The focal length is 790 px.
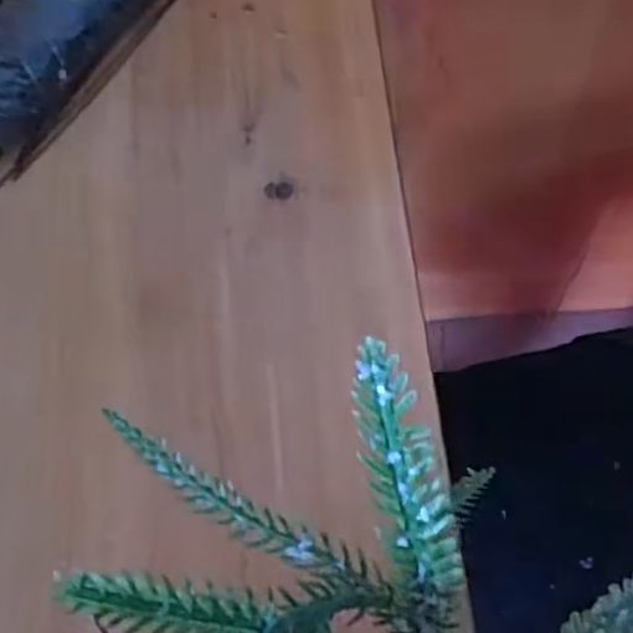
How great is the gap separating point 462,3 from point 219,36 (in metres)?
0.290

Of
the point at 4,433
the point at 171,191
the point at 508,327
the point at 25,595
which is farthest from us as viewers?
the point at 508,327

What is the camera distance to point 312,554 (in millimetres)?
153

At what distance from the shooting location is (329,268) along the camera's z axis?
25.7 cm

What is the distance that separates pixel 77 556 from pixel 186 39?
0.609 feet

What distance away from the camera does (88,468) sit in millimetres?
237

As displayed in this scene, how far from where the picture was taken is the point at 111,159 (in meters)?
0.278

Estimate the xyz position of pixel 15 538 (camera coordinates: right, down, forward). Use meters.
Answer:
(-0.085, 0.062, 0.230)

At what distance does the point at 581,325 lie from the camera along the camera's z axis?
0.996 meters

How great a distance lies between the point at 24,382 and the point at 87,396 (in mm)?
21

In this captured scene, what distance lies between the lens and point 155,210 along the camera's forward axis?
10.68 inches

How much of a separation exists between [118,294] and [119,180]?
4.3cm

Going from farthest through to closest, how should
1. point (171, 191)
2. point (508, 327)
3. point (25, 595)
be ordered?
1. point (508, 327)
2. point (171, 191)
3. point (25, 595)

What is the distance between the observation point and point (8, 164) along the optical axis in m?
0.276

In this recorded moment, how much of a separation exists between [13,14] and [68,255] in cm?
9.0

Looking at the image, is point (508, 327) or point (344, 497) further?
point (508, 327)

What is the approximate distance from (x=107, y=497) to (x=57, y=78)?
146mm

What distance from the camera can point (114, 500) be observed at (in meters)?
0.230

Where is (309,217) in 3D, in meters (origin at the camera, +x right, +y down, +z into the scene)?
(-0.002, -0.033, 0.263)

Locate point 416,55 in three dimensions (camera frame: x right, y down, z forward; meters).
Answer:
(0.074, -0.194, 0.577)

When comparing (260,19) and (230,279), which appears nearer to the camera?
(230,279)

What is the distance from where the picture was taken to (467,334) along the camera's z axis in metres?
1.001
